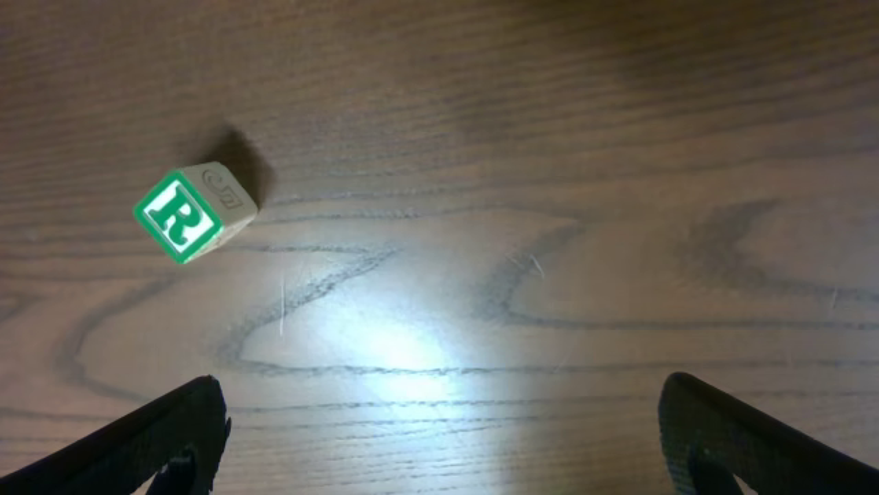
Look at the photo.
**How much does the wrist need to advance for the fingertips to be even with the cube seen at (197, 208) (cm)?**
9.4 centimeters.

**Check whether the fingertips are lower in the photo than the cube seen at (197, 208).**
Yes.

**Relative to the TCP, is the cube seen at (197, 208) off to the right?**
No.

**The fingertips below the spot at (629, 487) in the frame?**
No.

